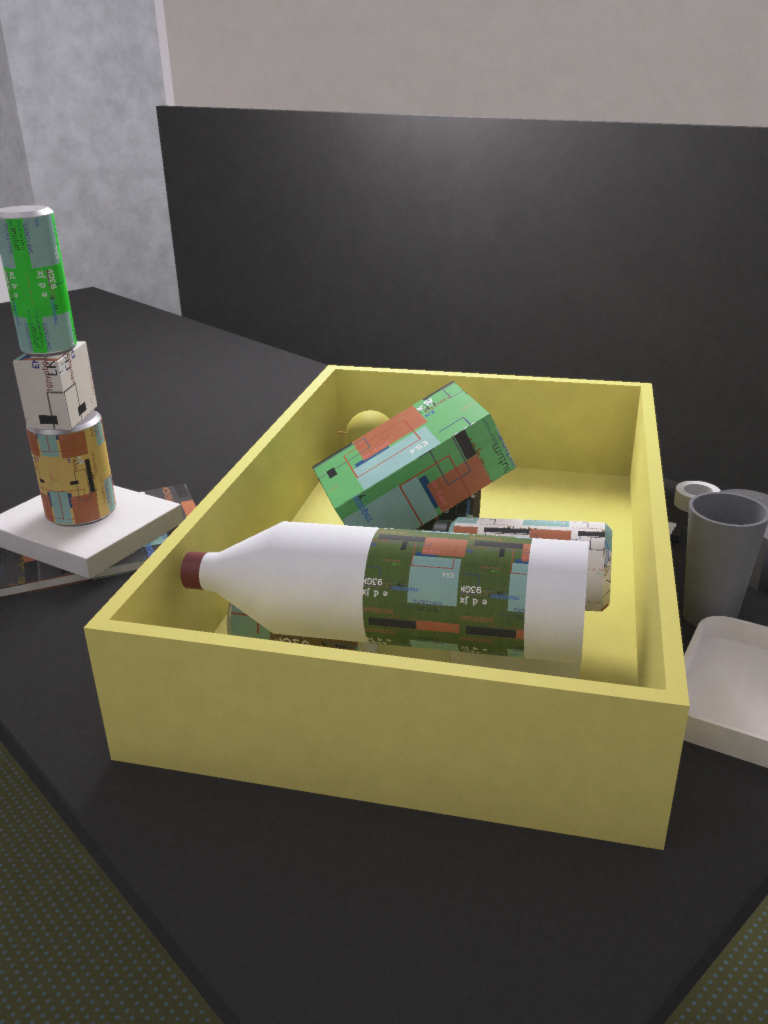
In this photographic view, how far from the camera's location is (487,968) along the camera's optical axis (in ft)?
1.647

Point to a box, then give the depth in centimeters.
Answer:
[56, 388], 84.8 centimeters

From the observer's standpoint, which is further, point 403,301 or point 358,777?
point 403,301

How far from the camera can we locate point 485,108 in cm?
422.7

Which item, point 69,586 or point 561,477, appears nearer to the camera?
point 69,586

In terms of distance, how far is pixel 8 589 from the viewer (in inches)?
34.03

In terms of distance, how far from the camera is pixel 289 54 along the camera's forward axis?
4827mm

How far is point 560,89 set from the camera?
13.018ft

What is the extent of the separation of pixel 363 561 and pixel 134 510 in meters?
0.414

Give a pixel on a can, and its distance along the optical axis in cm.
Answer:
(73, 472), 89.1 cm

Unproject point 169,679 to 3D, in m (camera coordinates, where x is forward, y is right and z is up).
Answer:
(0.608, -0.149, -0.116)

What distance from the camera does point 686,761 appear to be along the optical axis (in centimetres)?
64.7

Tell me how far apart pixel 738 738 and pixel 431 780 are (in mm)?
234

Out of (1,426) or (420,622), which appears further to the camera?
(1,426)

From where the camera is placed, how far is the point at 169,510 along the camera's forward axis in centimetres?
95.2

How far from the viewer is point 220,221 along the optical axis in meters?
2.029

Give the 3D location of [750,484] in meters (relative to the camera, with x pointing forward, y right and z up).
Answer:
(1.259, 0.528, 0.040)

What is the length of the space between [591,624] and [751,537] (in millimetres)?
158

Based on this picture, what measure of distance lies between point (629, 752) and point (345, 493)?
357 millimetres
